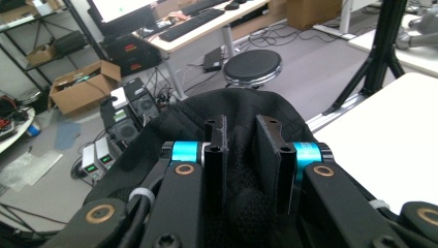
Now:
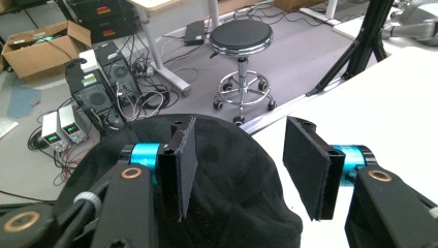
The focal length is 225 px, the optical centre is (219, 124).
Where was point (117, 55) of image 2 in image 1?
[143, 90]
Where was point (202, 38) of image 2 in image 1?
[220, 64]
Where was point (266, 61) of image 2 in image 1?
[281, 82]
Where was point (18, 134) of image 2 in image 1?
[62, 165]
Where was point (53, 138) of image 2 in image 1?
[91, 169]
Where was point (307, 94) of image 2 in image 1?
[324, 113]
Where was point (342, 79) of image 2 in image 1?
[360, 94]
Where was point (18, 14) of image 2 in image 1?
[62, 60]
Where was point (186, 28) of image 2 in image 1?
[204, 56]
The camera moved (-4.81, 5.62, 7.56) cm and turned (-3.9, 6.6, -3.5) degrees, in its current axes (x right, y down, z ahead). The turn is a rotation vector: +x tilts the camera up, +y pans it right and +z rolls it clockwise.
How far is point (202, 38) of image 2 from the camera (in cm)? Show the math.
Same point in image 1: (220, 64)
Lens distortion: small
Corrected for the turn = (220, 64) rotated by (3.9, -6.6, 3.5) degrees = (198, 46)
Disparity in y = 46 − 38 = 8 px, too small to triangulate
Estimated depth ≈ 208.1 cm
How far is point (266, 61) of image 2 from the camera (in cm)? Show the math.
Same point in image 1: (281, 82)
Lens distortion: small
Corrected for the turn = (281, 82) rotated by (3.9, -6.6, 3.5) degrees = (257, 70)
Disparity in x = 257 − 266 = -9 px, too small to triangulate
Estimated depth ≈ 177.4 cm
